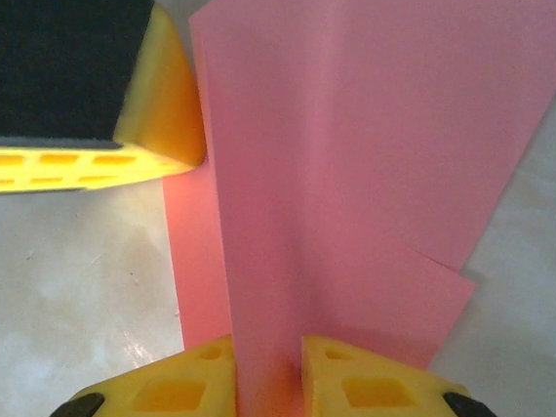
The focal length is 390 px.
Left or right: where is the sheet at (378, 116) relative to the jaws?
A) left B) right
B) right
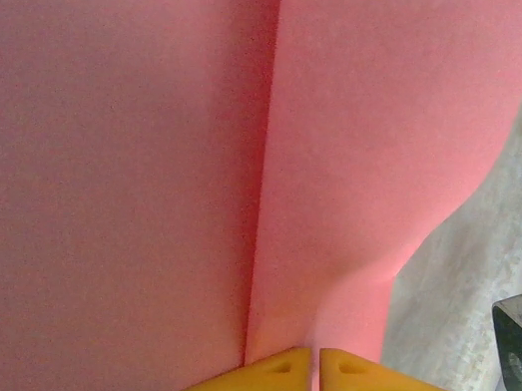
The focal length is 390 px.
Left or right: where is the paper at (388, 130) relative to the jaws?
A) right B) left
A) right
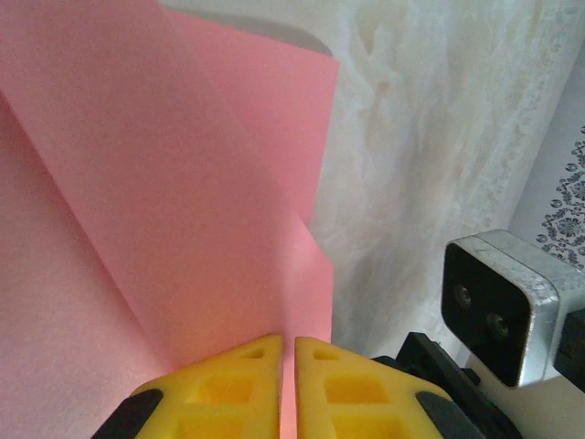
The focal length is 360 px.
Left or right: where is the paper at (184, 183) relative to the jaws?
A) left B) right
A) left
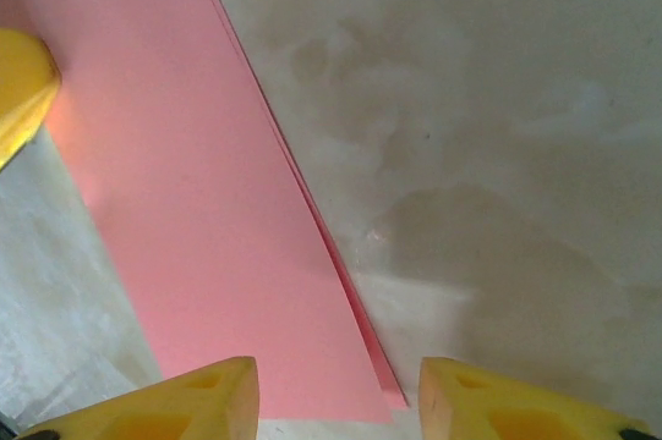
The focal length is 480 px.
Left or right: where is the paper at (190, 182) relative to the jaws?
A) left B) right
A) left
